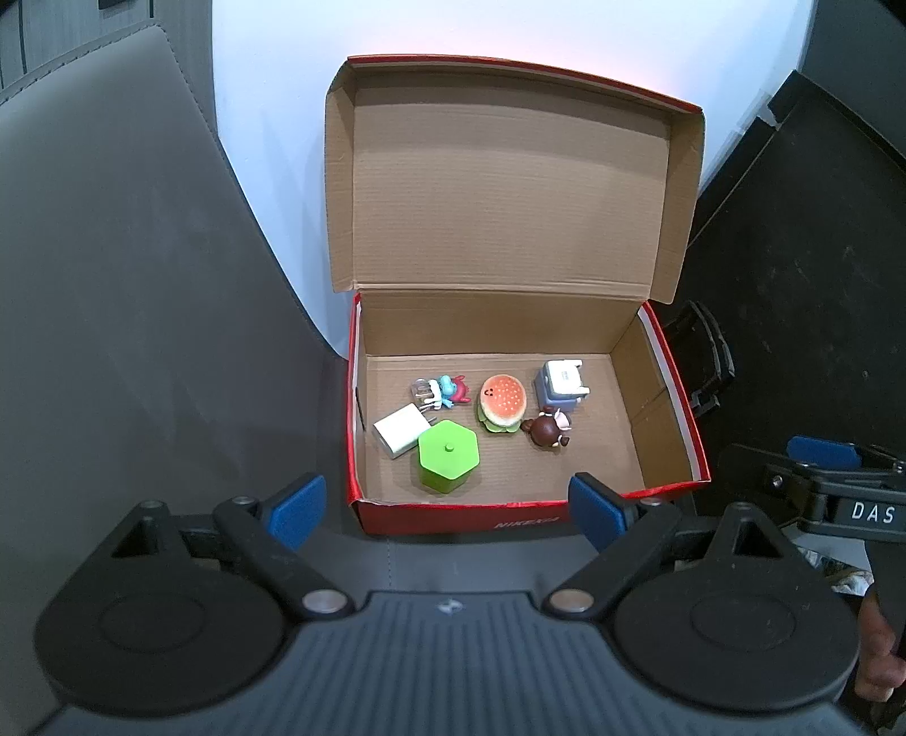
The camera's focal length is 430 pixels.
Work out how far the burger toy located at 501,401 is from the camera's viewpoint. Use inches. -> 16.5 inches
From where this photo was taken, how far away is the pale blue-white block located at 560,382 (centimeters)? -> 41.8 centimeters
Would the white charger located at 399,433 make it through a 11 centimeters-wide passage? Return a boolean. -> True
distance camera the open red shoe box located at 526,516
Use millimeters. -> 326 millimeters
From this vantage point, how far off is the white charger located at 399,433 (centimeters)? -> 39.8 centimeters
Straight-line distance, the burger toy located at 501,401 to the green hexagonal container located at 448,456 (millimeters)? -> 89 millimeters
